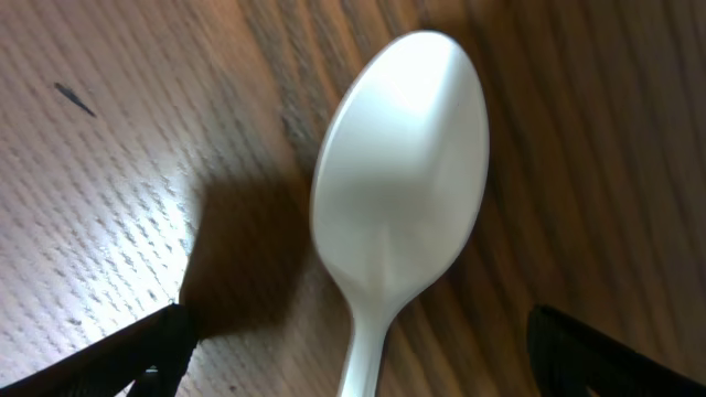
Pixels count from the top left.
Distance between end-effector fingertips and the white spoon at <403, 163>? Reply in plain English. Straight-line range from the fingertips to the white spoon at <403, 163>: 4.5 cm.
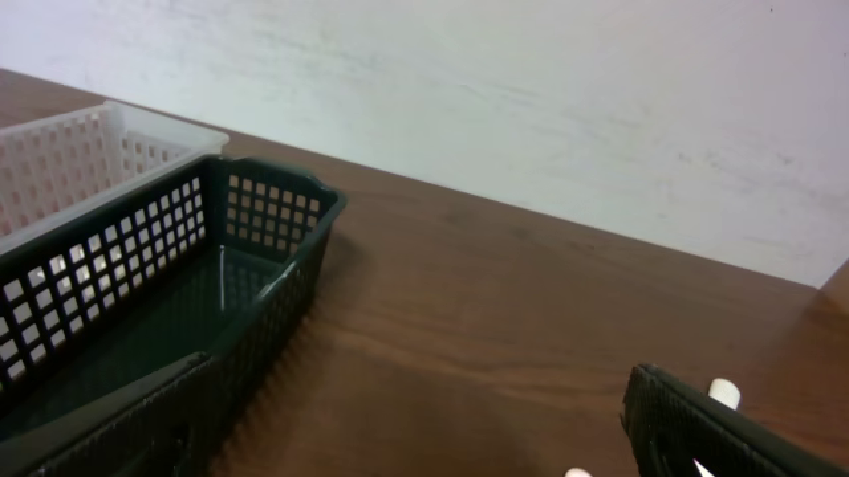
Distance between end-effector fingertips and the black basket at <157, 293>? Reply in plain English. Straight-line range from the fingertips to the black basket at <157, 293>: 30.1 cm.
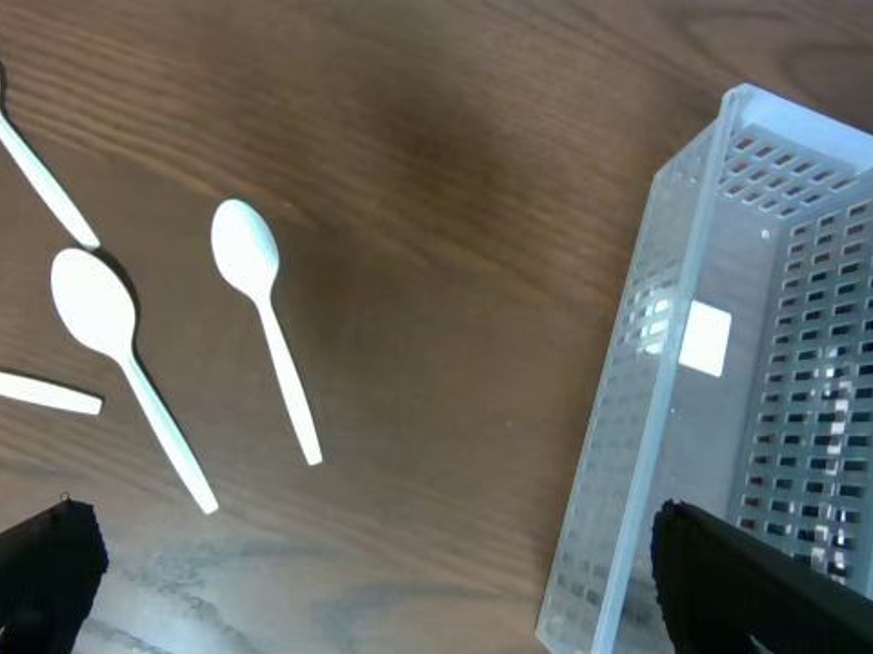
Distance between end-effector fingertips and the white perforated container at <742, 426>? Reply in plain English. Straight-line range from the fingertips to the white perforated container at <742, 426>: 37.9 cm.
